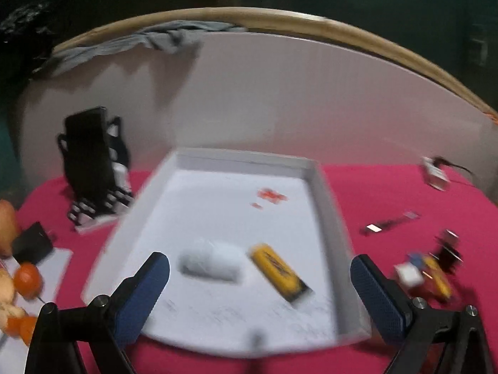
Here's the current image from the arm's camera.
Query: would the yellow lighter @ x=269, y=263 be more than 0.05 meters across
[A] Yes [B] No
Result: [B]
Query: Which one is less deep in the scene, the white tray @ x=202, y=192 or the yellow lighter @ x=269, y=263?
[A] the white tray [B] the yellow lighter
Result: [B]
